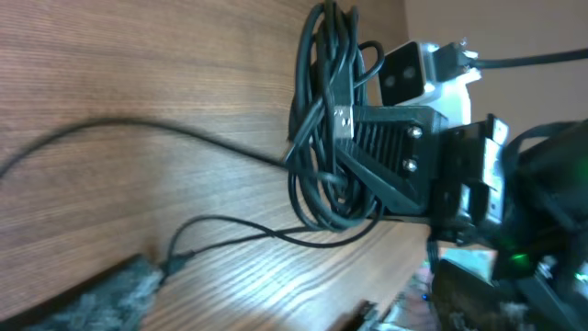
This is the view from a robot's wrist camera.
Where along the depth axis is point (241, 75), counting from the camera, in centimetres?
It's 34.4 cm away.
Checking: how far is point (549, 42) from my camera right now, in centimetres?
I'd say 60.8 cm.
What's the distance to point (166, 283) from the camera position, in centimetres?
Somewhere near 26.5 cm.
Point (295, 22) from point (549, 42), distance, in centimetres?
Just about 55.9 cm.
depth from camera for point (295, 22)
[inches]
It's about 16.7 in away.
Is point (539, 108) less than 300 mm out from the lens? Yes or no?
no
